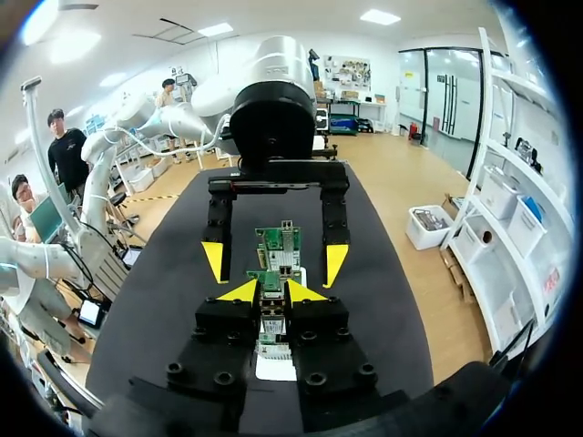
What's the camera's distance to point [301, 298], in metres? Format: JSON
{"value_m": 0.09}
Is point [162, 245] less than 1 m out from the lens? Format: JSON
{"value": true}
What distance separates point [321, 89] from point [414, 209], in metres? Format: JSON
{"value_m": 2.57}
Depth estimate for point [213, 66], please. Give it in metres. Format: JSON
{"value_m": 2.95}
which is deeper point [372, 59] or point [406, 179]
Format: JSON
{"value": "point [372, 59]"}
